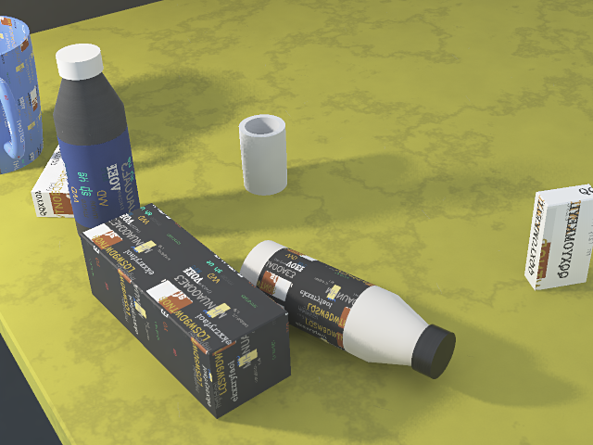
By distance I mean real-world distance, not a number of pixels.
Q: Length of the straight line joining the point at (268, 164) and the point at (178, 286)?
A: 7.3 in
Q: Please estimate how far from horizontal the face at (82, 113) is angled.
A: 67 degrees
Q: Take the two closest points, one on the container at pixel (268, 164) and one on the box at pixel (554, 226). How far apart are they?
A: 8.1 in
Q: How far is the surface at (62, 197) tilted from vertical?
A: 0 degrees
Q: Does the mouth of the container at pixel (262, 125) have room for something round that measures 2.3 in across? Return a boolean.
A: False
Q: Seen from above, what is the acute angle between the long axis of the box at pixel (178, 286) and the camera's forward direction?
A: 37 degrees
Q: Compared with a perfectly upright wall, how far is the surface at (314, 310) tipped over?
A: 28 degrees
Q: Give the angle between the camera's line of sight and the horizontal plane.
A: 35 degrees
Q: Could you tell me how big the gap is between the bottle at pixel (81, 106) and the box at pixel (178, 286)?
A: 1.6 in
